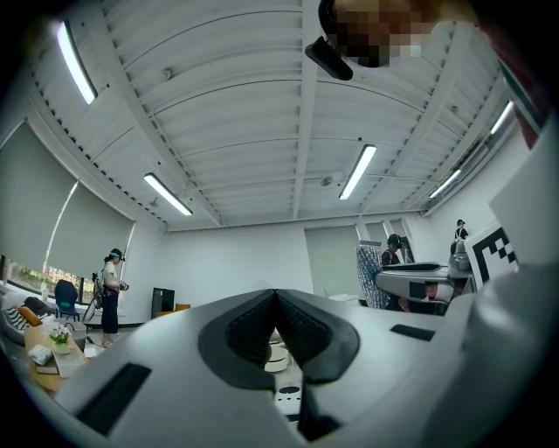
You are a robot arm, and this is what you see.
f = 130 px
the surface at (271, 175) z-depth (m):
2.14
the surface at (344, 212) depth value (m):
3.24
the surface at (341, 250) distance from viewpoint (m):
3.08
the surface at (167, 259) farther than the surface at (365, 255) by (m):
2.78
